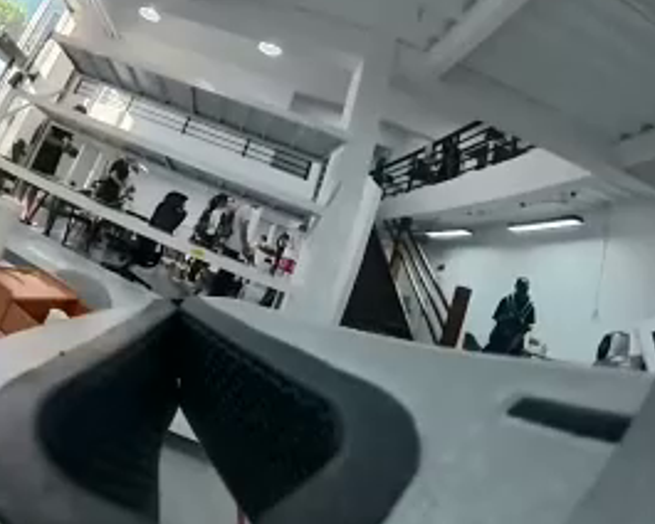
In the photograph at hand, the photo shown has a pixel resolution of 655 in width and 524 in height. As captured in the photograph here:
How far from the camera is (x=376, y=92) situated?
2525 millimetres

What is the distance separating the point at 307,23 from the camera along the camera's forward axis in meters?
2.42

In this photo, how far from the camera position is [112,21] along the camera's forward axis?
5.20 metres

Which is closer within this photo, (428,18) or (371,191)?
(428,18)

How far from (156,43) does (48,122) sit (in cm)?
507.2

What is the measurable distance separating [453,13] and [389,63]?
562 mm

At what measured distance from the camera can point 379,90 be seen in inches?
99.66

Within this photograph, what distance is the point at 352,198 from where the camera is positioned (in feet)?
8.03

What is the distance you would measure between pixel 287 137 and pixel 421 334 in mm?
4268

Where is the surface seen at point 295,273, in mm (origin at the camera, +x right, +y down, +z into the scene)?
(-184, 68, 2322)

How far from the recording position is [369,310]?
5.74 meters

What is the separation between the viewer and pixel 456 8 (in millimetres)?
2173

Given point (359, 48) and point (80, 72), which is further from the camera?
point (359, 48)

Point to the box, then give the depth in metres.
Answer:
(21, 295), 0.590 metres

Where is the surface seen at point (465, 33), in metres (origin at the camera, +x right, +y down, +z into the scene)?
(0.988, -1.336, 2.206)

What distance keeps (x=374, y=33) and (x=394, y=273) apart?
4997 millimetres

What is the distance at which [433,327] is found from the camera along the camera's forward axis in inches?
219.62

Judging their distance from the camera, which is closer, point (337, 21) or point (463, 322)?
point (337, 21)
